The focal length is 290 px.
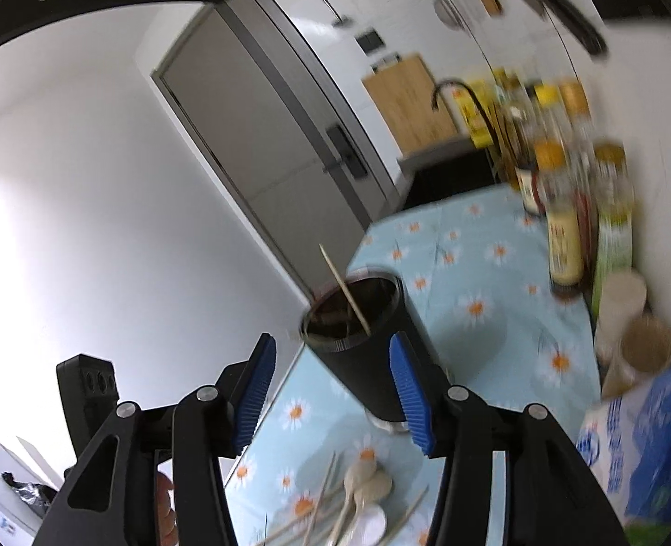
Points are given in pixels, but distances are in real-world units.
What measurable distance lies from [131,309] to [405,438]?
1339 mm

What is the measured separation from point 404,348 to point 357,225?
1393 millimetres

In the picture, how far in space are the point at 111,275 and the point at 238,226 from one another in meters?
0.858

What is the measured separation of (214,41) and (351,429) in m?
1.646

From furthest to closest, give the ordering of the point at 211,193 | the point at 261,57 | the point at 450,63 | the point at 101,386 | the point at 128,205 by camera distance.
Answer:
1. the point at 211,193
2. the point at 128,205
3. the point at 261,57
4. the point at 450,63
5. the point at 101,386

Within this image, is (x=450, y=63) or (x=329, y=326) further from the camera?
(x=450, y=63)

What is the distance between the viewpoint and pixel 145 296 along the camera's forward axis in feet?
3.853

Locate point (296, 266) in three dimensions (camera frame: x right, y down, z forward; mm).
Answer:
(-256, -42, 1846)

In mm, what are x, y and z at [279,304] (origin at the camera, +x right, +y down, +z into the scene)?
(-376, 213, 1864)

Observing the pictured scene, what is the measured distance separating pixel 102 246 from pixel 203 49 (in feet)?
3.706

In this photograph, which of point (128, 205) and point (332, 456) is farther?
point (128, 205)

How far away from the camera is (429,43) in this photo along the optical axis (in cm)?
74.9

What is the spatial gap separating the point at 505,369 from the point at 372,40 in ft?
3.733

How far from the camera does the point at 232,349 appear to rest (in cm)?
152.9

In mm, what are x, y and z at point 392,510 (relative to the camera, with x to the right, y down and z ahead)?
(59, 242, 210)

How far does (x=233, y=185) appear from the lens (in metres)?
1.581

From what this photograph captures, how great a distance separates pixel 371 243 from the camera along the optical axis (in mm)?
730

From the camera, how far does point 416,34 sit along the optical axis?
74.2 centimetres

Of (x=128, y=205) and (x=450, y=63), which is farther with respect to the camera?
(x=128, y=205)

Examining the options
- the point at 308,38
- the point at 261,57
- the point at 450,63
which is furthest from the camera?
the point at 261,57

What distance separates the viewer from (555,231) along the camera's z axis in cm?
24.5

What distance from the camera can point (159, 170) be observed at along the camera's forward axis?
129.9 centimetres

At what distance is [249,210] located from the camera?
166.6 cm
